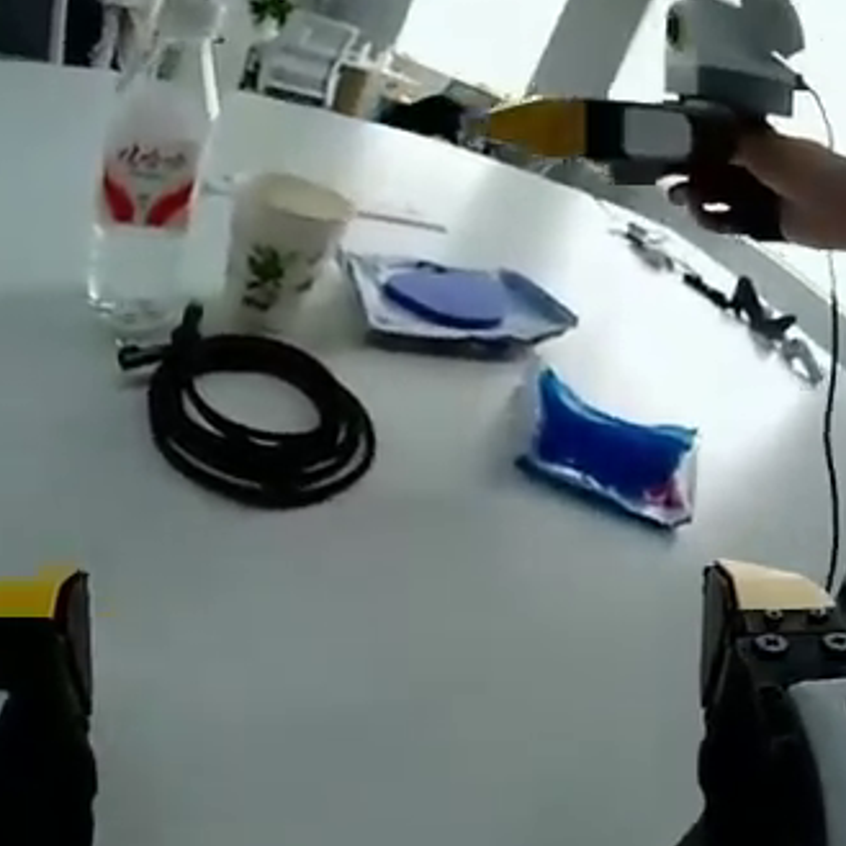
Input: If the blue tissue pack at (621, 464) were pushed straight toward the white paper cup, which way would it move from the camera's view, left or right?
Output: left
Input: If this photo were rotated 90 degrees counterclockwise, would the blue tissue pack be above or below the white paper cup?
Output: above
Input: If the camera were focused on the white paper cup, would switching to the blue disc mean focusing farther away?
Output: yes
